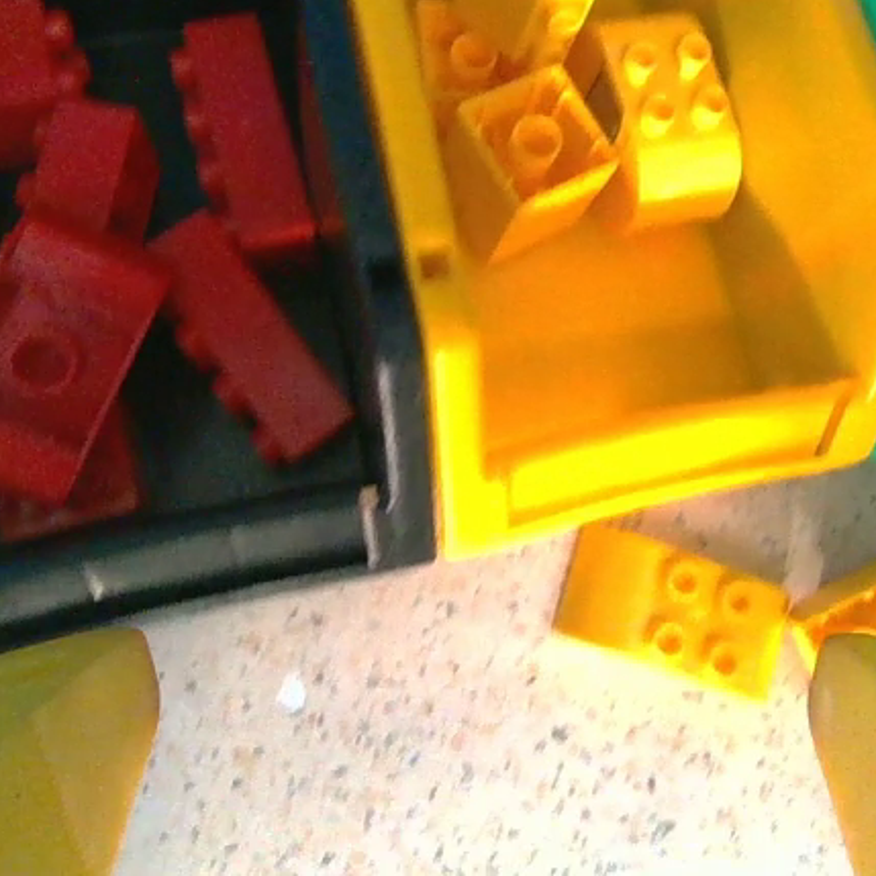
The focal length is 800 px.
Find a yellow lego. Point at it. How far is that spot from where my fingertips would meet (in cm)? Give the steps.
Where the fingertips would meet: pixel (480, 676), depth ≈ 9.3 cm
Yellow lego: pixel (662, 605), depth ≈ 20.9 cm
Ahead = object depth - fingertip depth = 20.9 - 9.3 = 11.6 cm
Right of the fingertips ≈ 5.0 cm
Down from the fingertips ≈ 2.4 cm
Distance = √(ahead² + right² + down²) = √(11.6² + 5.0² + 2.4²) = 12.9 cm
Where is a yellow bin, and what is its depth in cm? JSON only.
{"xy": [617, 374], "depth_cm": 23.6}
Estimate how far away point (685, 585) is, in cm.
20.9
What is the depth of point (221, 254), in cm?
19.3
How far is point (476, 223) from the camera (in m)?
0.218
